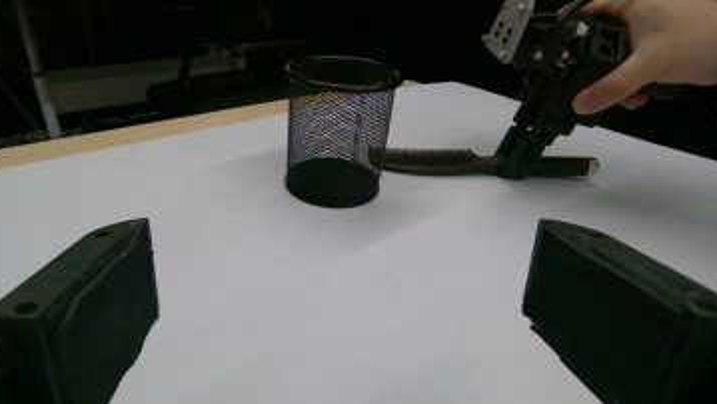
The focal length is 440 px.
Query: How long does the cup measure from end to end? No need to be exact.
Result: Estimated 13 centimeters.
Query: Width across the cup, please. No need to be exact.
Result: I'd put it at 8 centimeters.
